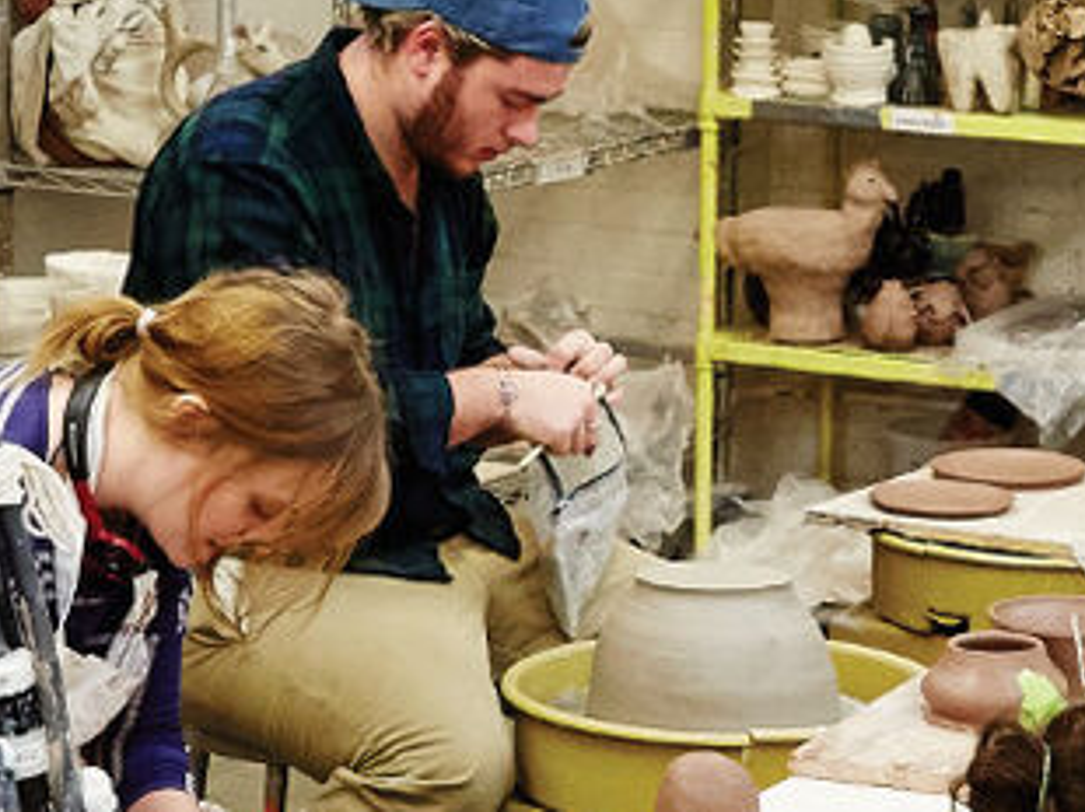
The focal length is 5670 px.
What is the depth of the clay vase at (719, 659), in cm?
375.8
